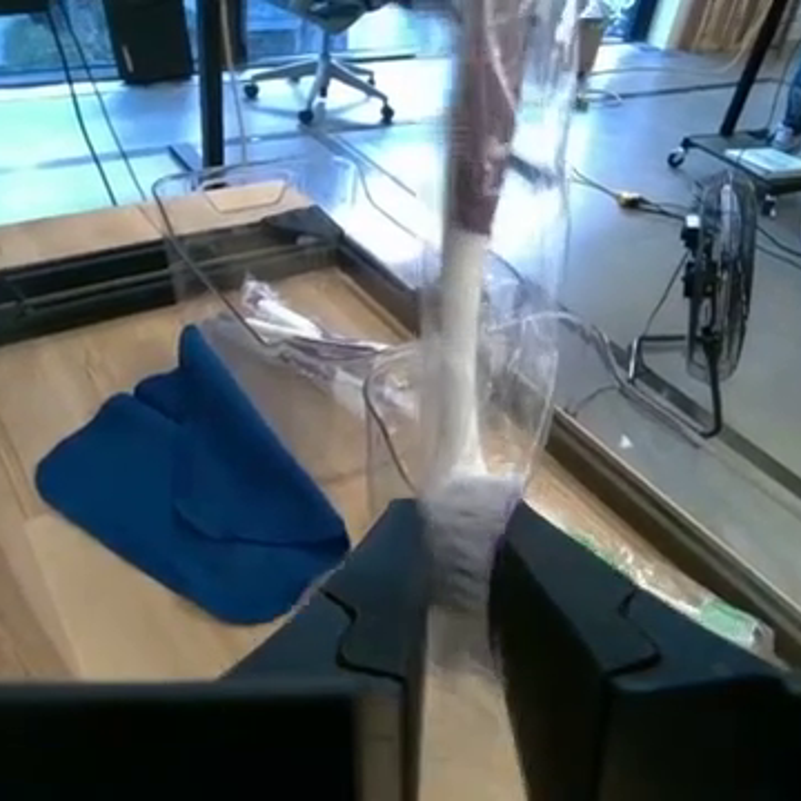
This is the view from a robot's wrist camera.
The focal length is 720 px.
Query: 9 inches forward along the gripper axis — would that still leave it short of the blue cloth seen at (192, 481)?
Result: yes
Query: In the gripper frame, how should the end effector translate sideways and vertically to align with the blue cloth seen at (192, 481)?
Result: 5.3 inches left, 5.7 inches down
